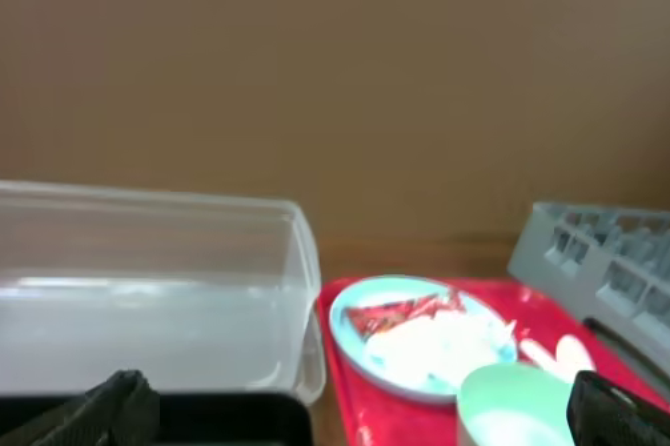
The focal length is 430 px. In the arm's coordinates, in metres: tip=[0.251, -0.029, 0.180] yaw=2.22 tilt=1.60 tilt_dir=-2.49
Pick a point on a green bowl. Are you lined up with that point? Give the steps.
Green bowl: pixel (514, 438)
Going straight down, the gripper lands: below the image
Error right in the image ≈ 0.145 m
Error up in the image ≈ 0.163 m
Image right, in the arm's axes = (cos(yaw), sin(yaw)) = (cos(2.22), sin(2.22)) = (-0.605, 0.797)
Image up, in the arm's axes = (-sin(yaw), cos(yaw)) = (-0.797, -0.605)
Move = error right · image right + error up · image up = 0.145 · (-0.605, 0.797) + 0.163 · (-0.797, -0.605) = (-0.218, 0.017) m
New position = tip + move = (0.251, -0.029) + (-0.218, 0.017) = (0.033, -0.012) m
Length of the move = √((-0.218)² + 0.017²) = 0.219 m
Lined up (within 0.02 m)? 0.219 ≥ 0.02, so no
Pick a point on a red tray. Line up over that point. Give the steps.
Red tray: pixel (398, 432)
Going straight down, the gripper lands: below the image
Error right in the image ≈ 0.059 m
Error up in the image ≈ 0.166 m
Image right, in the arm's axes = (cos(yaw), sin(yaw)) = (cos(2.22), sin(2.22)) = (-0.605, 0.797)
Image up, in the arm's axes = (-sin(yaw), cos(yaw)) = (-0.797, -0.605)
Move = error right · image right + error up · image up = 0.059 · (-0.605, 0.797) + 0.166 · (-0.797, -0.605) = (-0.168, -0.053) m
New position = tip + move = (0.251, -0.029) + (-0.168, -0.053) = (0.083, -0.082) m
Length of the move = √((-0.168)² + (-0.053)²) = 0.176 m
Already lined up (within 0.02 m)? 0.176 ≥ 0.02, so no
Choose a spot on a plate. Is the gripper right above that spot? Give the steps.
Plate: pixel (417, 341)
Going straight down, the gripper lands: below the image
Error right in the image ≈ 0.084 m
Error up in the image ≈ 0.278 m
Image right, in the arm's axes = (cos(yaw), sin(yaw)) = (cos(2.22), sin(2.22)) = (-0.605, 0.797)
Image up, in the arm's axes = (-sin(yaw), cos(yaw)) = (-0.797, -0.605)
Move = error right · image right + error up · image up = 0.084 · (-0.605, 0.797) + 0.278 · (-0.797, -0.605) = (-0.272, -0.101) m
New position = tip + move = (0.251, -0.029) + (-0.272, -0.101) = (-0.021, -0.130) m
Length of the move = √((-0.272)² + (-0.101)²) = 0.290 m
Lined up (within 0.02 m)? 0.290 ≥ 0.02, so no
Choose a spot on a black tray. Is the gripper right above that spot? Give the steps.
Black tray: pixel (233, 437)
Going straight down, the gripper lands: below the image
Error right in the image ≈ -0.061 m
Error up in the image ≈ 0.142 m
Image right, in the arm's axes = (cos(yaw), sin(yaw)) = (cos(2.22), sin(2.22)) = (-0.605, 0.797)
Image up, in the arm's axes = (-sin(yaw), cos(yaw)) = (-0.797, -0.605)
Move = error right · image right + error up · image up = -0.061 · (-0.605, 0.797) + 0.142 · (-0.797, -0.605) = (-0.076, -0.135) m
New position = tip + move = (0.251, -0.029) + (-0.076, -0.135) = (0.175, -0.164) m
Length of the move = √((-0.076)² + (-0.135)²) = 0.155 m
Lined up (within 0.02 m)? 0.155 ≥ 0.02, so no
